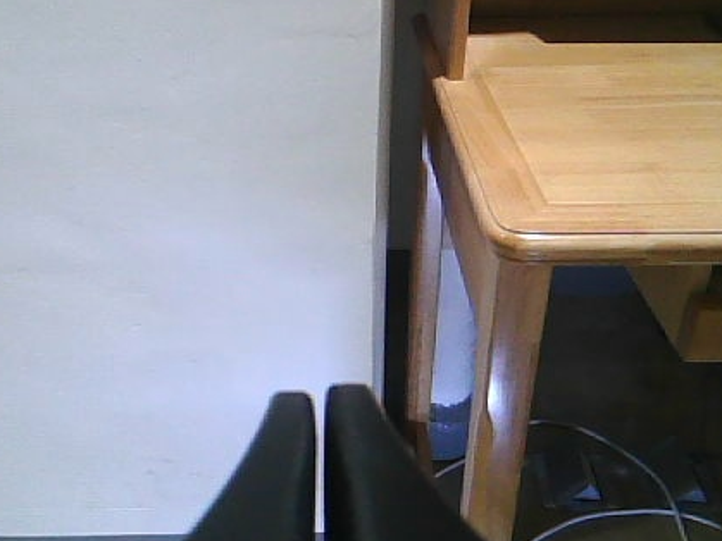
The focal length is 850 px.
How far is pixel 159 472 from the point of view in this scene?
1068mm

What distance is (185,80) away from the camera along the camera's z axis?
2.604 feet

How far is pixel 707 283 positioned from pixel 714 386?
3.490 feet

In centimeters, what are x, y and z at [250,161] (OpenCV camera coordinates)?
(-11.0, -10.9, 84.3)

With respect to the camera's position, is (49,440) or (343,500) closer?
(343,500)

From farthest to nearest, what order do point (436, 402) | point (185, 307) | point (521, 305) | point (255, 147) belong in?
point (436, 402), point (185, 307), point (255, 147), point (521, 305)

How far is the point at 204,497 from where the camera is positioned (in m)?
1.097

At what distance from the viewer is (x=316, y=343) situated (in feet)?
3.182

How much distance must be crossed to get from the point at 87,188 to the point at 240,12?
24.2cm

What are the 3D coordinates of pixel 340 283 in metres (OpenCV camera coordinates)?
(-0.022, 0.014, 0.928)

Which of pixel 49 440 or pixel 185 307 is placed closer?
pixel 185 307

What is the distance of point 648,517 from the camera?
4.381ft

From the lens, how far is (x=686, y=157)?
2.186ft

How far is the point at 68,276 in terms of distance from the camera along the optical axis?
0.905 m

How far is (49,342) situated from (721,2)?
0.858 metres

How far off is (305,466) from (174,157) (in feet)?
2.541

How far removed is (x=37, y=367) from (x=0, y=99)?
1.074ft

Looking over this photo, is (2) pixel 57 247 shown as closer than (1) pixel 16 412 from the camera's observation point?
Yes

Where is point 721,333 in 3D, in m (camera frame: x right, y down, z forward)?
(0.254, 0.044, 0.625)

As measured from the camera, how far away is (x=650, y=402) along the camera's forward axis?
1549 millimetres

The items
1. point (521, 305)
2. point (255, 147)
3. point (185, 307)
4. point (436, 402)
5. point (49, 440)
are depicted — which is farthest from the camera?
point (436, 402)

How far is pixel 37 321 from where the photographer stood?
0.934 m

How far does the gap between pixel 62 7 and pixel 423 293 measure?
614mm
